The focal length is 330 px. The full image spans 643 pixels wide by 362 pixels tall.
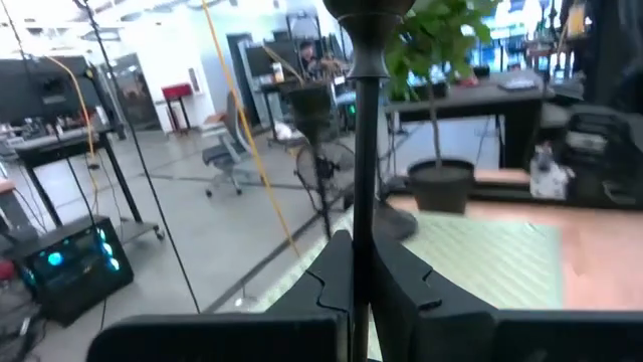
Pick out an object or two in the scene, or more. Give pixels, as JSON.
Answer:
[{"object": "top cup", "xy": [366, 10]}]

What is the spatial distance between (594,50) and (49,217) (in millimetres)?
2948

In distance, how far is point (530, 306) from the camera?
0.23 m

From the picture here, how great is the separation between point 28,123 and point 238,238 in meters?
1.54

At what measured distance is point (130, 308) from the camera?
1.90m

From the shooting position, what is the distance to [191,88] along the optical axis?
5259 mm

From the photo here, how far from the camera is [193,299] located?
179.1 centimetres

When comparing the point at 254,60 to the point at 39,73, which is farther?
the point at 254,60

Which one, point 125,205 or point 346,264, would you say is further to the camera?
point 125,205

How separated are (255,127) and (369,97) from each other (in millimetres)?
5031

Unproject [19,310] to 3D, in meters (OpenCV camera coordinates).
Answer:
(-1.822, 0.754, 1.929)

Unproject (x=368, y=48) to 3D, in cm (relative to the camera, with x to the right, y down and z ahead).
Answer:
(1.2, -3.6, 8.5)

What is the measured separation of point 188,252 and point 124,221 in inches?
36.74

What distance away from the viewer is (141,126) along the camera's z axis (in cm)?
503.0

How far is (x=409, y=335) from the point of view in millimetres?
61

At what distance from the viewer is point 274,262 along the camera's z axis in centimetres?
209.9

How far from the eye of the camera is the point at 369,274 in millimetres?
91

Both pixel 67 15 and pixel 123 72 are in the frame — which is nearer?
pixel 67 15
